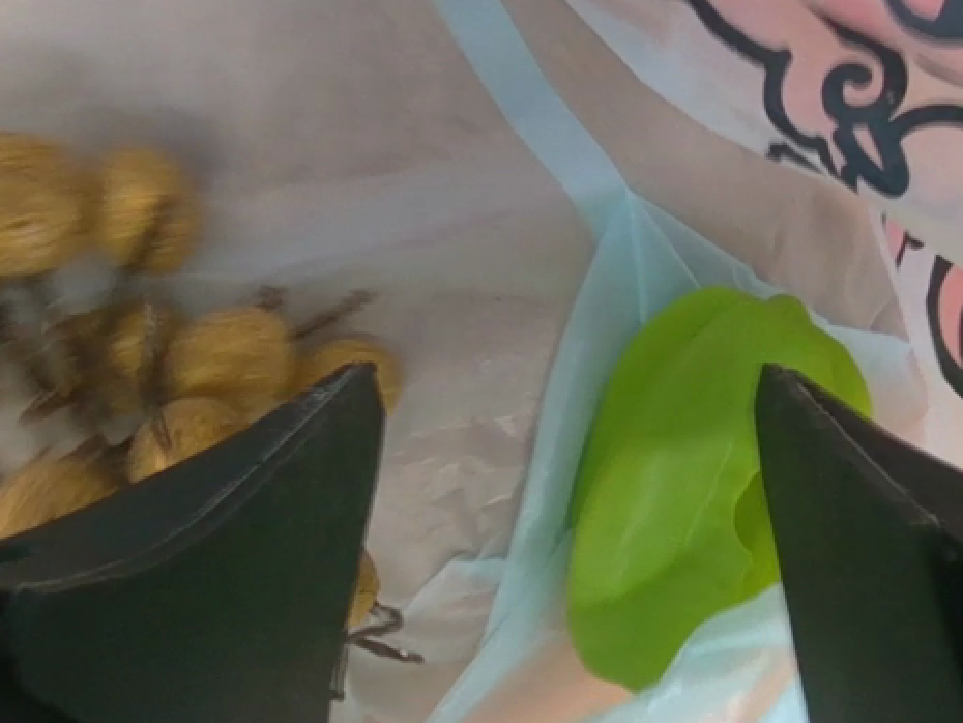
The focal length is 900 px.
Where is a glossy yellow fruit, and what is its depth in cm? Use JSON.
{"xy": [148, 191], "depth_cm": 16.5}
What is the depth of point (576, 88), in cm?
18.5
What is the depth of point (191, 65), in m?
0.164
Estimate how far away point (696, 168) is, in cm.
19.8
